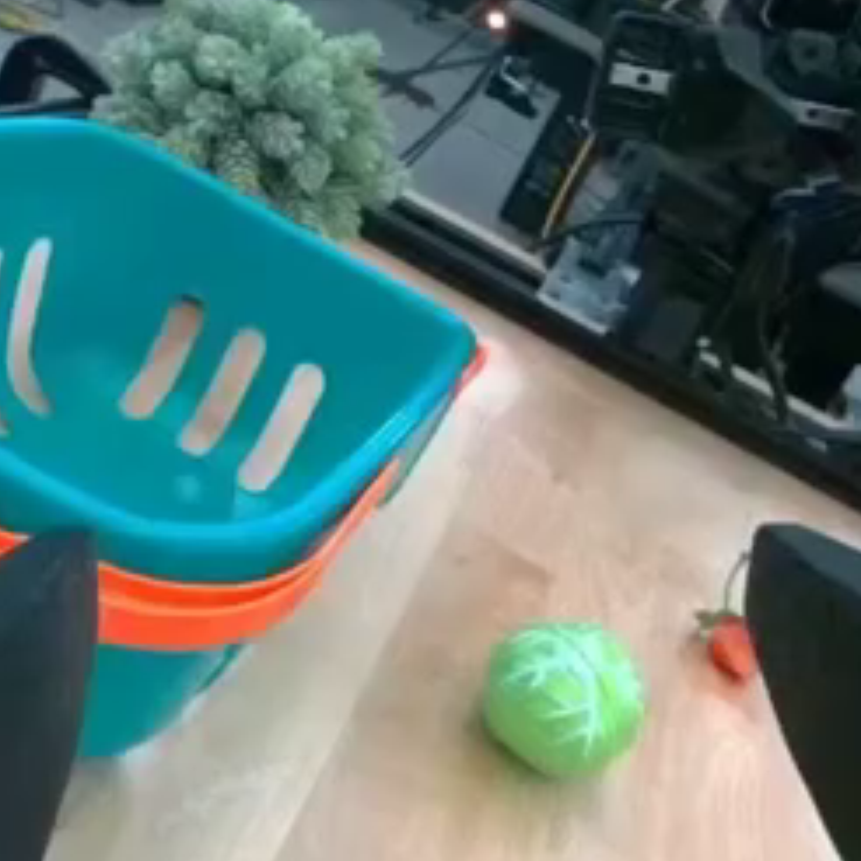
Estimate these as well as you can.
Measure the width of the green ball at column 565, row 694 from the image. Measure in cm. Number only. 5.1
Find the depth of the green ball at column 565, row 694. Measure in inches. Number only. 13.4
